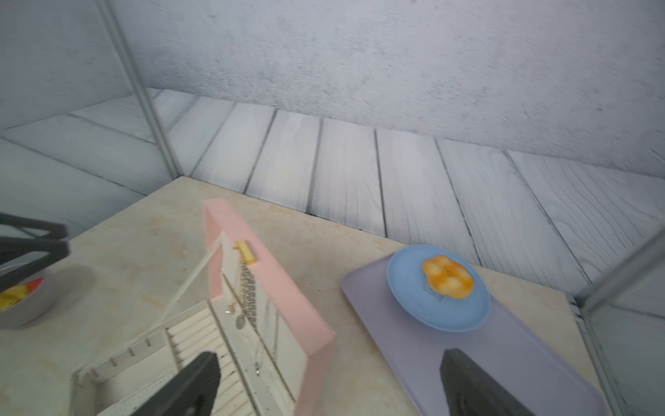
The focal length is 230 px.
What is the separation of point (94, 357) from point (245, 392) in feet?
0.956

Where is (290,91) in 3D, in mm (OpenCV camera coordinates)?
(-108, -334, 647)

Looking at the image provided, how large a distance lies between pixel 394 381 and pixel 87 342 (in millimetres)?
514

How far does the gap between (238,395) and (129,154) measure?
719mm

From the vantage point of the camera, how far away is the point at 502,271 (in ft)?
1.698

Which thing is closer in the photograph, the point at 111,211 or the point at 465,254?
the point at 465,254

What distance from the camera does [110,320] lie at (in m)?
0.419

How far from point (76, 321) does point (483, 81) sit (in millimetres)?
909

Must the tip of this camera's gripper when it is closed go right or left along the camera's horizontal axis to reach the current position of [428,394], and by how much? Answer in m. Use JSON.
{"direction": "right", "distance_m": 0.149}

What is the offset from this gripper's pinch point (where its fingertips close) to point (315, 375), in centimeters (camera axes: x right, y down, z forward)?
(-1.2, 6.7, 9.5)

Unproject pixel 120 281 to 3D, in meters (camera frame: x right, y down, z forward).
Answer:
(-0.430, 0.116, 0.478)

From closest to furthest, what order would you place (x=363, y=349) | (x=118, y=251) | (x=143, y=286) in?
1. (x=363, y=349)
2. (x=143, y=286)
3. (x=118, y=251)

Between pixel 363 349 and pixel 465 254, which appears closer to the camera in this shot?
pixel 363 349

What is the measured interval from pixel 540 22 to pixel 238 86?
2.307 feet

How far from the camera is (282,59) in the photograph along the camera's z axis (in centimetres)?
59.7

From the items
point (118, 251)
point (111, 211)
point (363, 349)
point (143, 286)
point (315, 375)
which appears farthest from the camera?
point (111, 211)

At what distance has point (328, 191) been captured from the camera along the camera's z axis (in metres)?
0.613

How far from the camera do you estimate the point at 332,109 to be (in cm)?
64.5

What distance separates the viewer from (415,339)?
1.324 feet

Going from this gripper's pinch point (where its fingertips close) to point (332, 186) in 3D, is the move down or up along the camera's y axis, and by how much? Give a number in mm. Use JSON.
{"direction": "up", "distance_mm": 133}

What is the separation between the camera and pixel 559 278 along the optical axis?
0.495 meters

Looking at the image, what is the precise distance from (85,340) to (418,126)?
31.23 inches

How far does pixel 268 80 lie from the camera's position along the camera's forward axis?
2.113ft

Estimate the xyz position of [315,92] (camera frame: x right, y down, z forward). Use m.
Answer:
(-0.037, -0.323, 0.626)

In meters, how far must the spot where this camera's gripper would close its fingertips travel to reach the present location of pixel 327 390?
0.317

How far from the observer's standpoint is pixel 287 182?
2.134 feet

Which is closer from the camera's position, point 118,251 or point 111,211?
point 118,251
